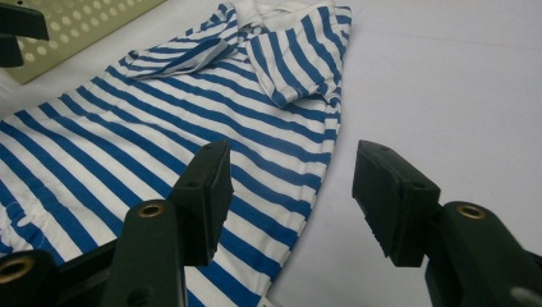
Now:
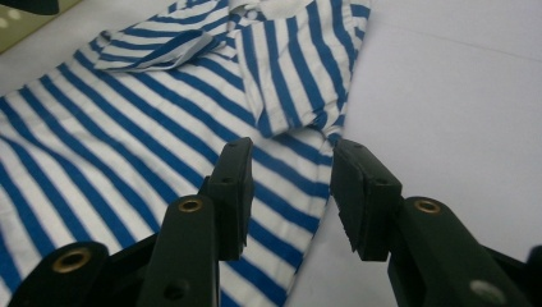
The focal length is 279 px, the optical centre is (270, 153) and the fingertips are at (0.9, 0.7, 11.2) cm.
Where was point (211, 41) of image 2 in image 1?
[226, 48]
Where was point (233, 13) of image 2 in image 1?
[241, 31]
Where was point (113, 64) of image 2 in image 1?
[141, 72]
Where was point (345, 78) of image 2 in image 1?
[338, 64]
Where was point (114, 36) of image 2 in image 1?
[141, 53]
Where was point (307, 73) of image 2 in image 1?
[307, 63]
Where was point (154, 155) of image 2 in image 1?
[184, 129]
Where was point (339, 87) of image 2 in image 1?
[334, 69]
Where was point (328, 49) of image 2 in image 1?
[322, 46]
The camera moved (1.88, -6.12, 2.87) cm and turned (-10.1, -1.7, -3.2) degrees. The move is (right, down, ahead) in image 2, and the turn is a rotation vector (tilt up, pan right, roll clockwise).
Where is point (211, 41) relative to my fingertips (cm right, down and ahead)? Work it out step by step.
Same point in image 1: (226, 48)
Lens distortion: small
With the camera's turn undone = (226, 48) rotated by (10.1, 1.7, 3.2) degrees = (239, -15)
Disparity in y = -15 − 41 = -56 px
Pixels from centre = -15 − 153 = -168 px
Depth = (focal length × move down − pixels from centre × move ahead) / disparity = (279 × (-6.12) − (-168) × 2.87) / (-56) = (-1707.48 − (-482.16)) / (-56) = -1225.32 / (-56) = 21.9 cm
Right of the camera = (x − centre x) × depth / focal length = (211 − 270) × 21.9 / 279 = -4.6 cm
Down from the camera = (y − centre y) × depth / focal length = (41 − 153) × 21.9 / 279 = -8.8 cm
From the fingertips = (right, down, depth) − fingertips = (-4.6, -8.8, 21.9) − (0.9, 0.7, 11.2) = (-5.5, -9.5, 10.7) cm
Is that point where the fingertips would close? no
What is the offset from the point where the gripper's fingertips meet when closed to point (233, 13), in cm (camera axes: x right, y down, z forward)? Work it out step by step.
Same point in image 1: (241, 31)
Lens distortion: small
With the camera's turn undone = (241, 31) rotated by (10.1, 1.7, 3.2) degrees = (256, -34)
Disparity in y = -34 − 13 = -47 px
Pixels from centre = -34 − 153 = -187 px
Depth = (focal length × move down − pixels from centre × move ahead) / disparity = (279 × (-6.12) − (-187) × 2.87) / (-47) = (-1707.48 − (-536.69)) / (-47) = -1170.79 / (-47) = 24.9 cm
Right of the camera = (x − centre x) × depth / focal length = (233 − 270) × 24.9 / 279 = -3.3 cm
Down from the camera = (y − centre y) × depth / focal length = (13 − 153) × 24.9 / 279 = -12.5 cm
From the fingertips = (right, down, depth) − fingertips = (-3.3, -12.5, 24.9) − (0.9, 0.7, 11.2) = (-4.2, -13.2, 13.7) cm
Is that point where the fingertips would close? no
